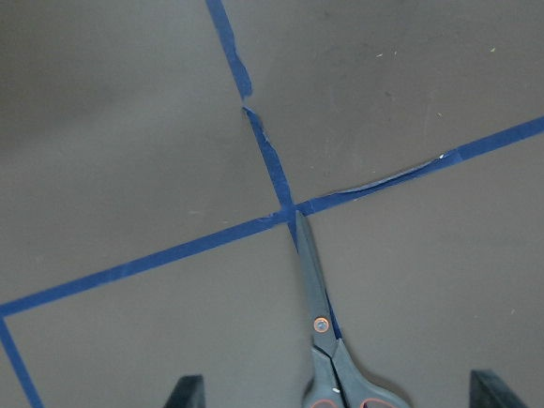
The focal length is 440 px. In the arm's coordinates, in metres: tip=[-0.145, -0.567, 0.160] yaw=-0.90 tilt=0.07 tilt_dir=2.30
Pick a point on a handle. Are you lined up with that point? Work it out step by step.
Handle: at (366, 398)
Where the gripper would land: (334, 286)
Offset right in the picture ≈ 0.021 m
Offset up in the picture ≈ -0.080 m
Picture right, in the arm's axes = (cos(yaw), sin(yaw)) = (cos(-0.90), sin(-0.90)) = (0.622, -0.783)
Picture up, in the arm's axes = (-sin(yaw), cos(yaw)) = (0.783, 0.622)
Move = offset right · picture right + offset up · picture up = 0.021 · (0.622, -0.783) + (-0.080) · (0.783, 0.622) = (-0.050, -0.066) m
New position = tip + move = (-0.145, -0.567) + (-0.050, -0.066) = (-0.195, -0.633) m
Length of the move = √((-0.050)² + (-0.066)²) = 0.083 m
Lined up (within 0.02 m)? 0.083 ≥ 0.02, so no
